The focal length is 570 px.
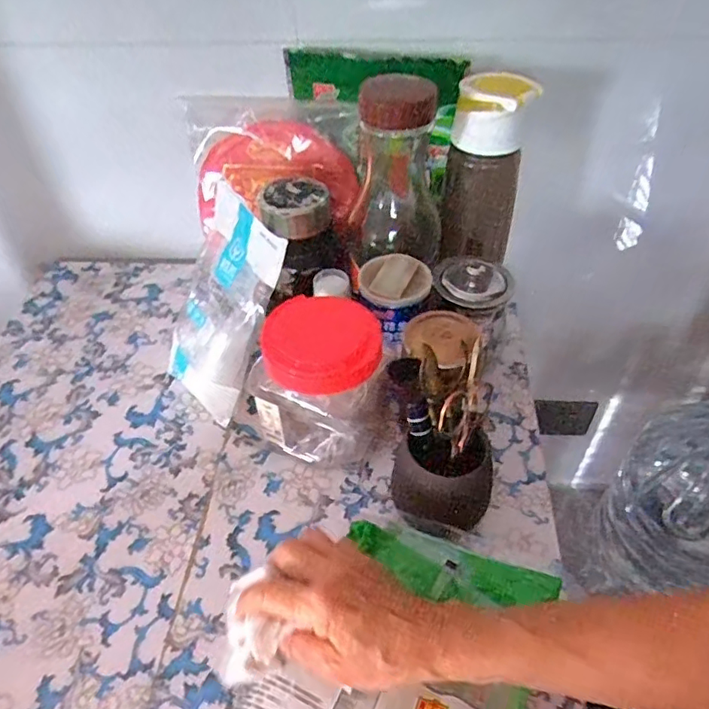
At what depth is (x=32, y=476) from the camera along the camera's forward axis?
52.6 centimetres

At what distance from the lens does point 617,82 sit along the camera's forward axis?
0.562 metres

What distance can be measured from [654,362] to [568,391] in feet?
0.447

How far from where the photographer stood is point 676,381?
91.4 centimetres

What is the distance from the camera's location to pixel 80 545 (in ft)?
1.560

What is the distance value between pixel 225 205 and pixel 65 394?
26.0cm

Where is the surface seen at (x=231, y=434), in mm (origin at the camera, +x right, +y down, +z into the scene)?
(-117, 76, 547)

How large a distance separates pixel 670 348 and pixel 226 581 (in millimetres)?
751

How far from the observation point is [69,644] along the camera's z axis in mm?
423

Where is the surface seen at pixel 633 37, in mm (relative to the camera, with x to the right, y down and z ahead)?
(220, -250, 453)

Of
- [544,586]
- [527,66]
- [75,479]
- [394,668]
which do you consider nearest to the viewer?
[394,668]

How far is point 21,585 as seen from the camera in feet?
1.490

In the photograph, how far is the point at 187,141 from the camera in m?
0.630

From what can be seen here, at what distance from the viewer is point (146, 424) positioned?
56.2 centimetres

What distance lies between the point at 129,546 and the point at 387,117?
419mm

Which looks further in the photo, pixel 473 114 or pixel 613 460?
pixel 613 460

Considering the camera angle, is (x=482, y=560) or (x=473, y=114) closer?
(x=482, y=560)

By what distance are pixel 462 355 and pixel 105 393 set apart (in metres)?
0.370

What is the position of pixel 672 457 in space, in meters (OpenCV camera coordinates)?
(0.416, 0.134, 0.751)

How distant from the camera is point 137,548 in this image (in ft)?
1.555

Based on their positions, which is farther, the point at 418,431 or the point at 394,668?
the point at 418,431

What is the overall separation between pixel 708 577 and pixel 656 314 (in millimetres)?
365

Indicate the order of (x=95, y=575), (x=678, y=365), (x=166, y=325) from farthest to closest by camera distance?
(x=678, y=365)
(x=166, y=325)
(x=95, y=575)
